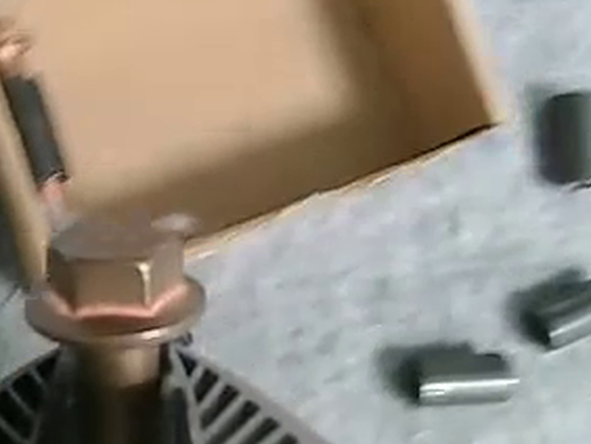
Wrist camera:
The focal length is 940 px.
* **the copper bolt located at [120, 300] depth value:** 11 centimeters.
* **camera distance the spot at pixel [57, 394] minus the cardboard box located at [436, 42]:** -21 centimeters.
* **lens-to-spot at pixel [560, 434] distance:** 36 centimeters.
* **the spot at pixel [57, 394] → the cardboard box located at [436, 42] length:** 24 centimeters.
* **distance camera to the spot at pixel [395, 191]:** 35 centimeters.
